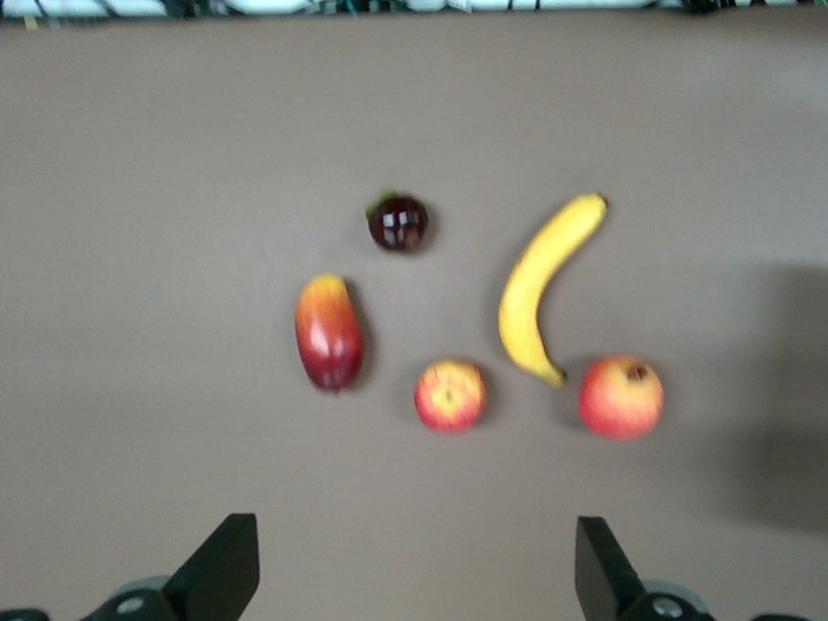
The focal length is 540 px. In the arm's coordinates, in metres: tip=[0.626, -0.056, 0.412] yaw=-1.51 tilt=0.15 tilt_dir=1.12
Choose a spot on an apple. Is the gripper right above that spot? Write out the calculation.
Apple: at (621, 390)
Where the gripper would land: (493, 392)
Error right in the picture: about 0.119 m
Error up in the picture: about 0.010 m
Picture right, in the arm's axes = (cos(yaw), sin(yaw)) = (cos(-1.51), sin(-1.51)) = (0.061, -0.998)
Picture up, in the arm's axes = (-sin(yaw), cos(yaw)) = (0.998, 0.061)
Move = error right * picture right + error up * picture up = 0.119 * (0.061, -0.998) + 0.010 * (0.998, 0.061) = (0.017, -0.118) m
Target = tip + move = (0.626, -0.056) + (0.017, -0.118) = (0.643, -0.174) m
Length of the move = sqrt(0.017^2 + (-0.118)^2) = 0.119 m
Lined up (within 0.02 m)? 0.119 >= 0.02, so no
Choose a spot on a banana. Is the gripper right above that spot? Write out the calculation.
Banana: at (575, 223)
Where the gripper would land: (493, 392)
Error right in the picture: about 0.083 m
Error up in the picture: about 0.167 m
Picture right, in the arm's axes = (cos(yaw), sin(yaw)) = (cos(-1.51), sin(-1.51)) = (0.061, -0.998)
Picture up, in the arm's axes = (-sin(yaw), cos(yaw)) = (0.998, 0.061)
Move = error right * picture right + error up * picture up = 0.083 * (0.061, -0.998) + 0.167 * (0.998, 0.061) = (0.172, -0.073) m
Target = tip + move = (0.626, -0.056) + (0.172, -0.073) = (0.798, -0.129) m
Length of the move = sqrt(0.172^2 + (-0.073)^2) = 0.187 m
Lined up (within 0.02 m)? 0.187 >= 0.02, so no
